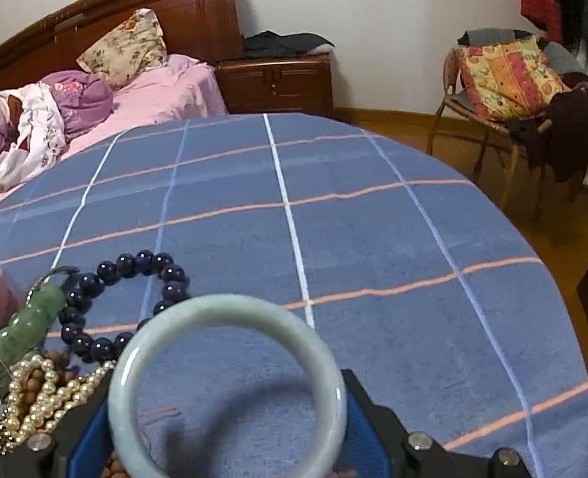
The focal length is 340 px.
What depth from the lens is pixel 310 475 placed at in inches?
2.99

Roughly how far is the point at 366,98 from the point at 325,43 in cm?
46.8

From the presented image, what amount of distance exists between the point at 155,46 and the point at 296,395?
1.683 m

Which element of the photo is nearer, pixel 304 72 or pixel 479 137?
pixel 304 72

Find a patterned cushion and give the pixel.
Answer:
(506, 77)

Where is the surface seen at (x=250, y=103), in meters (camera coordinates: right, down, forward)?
(-0.181, -0.653, 1.520)

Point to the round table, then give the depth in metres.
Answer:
(401, 220), 0.218 metres

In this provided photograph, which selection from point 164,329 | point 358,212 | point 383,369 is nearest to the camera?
point 164,329

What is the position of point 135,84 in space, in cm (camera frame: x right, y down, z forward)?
(-67.3, -73.4, 130.0)

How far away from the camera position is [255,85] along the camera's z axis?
1.465 metres

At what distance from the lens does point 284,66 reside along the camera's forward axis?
1401 millimetres

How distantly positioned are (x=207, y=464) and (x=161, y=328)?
6.7cm

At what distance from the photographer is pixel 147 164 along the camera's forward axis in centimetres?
30.7

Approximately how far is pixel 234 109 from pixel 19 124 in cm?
99.0

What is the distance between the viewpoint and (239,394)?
13.6 cm

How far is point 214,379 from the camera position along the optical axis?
0.468 ft

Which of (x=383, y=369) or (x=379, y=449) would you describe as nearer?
(x=379, y=449)

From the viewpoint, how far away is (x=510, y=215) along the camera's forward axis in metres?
1.201

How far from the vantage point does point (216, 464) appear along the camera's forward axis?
0.110 meters
